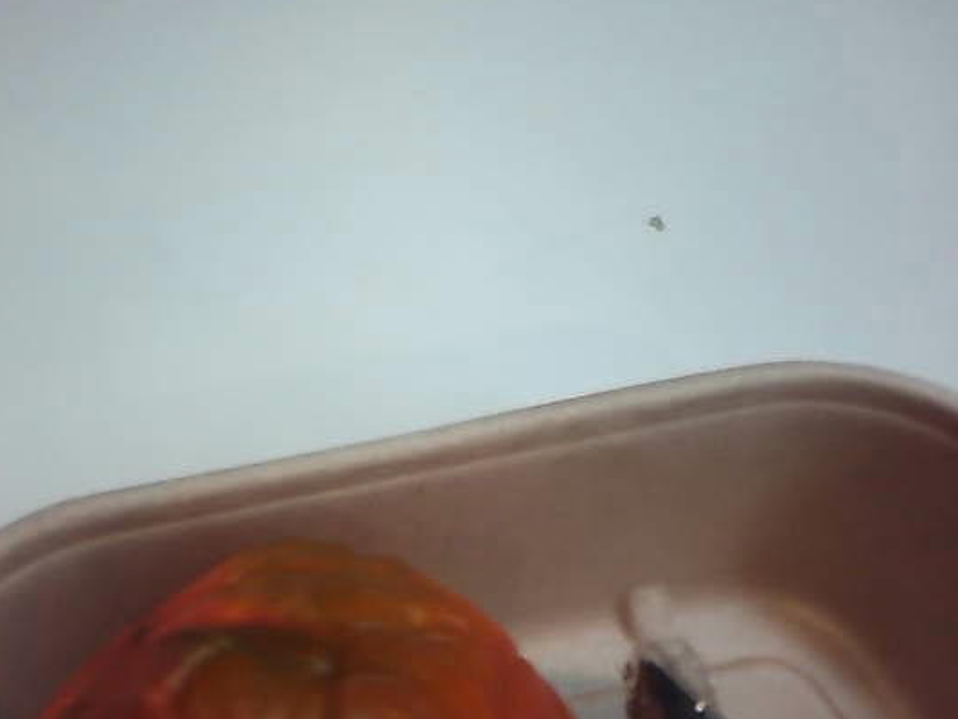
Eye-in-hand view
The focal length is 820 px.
How far does the reddish orange at (x=302, y=689) sit from the gripper fingertips?
=> 2.0 cm
How far in the gripper's pointing direction does the beige paper lunchbox at (x=527, y=453) lie beyond the fingertips?
=> 4.8 cm
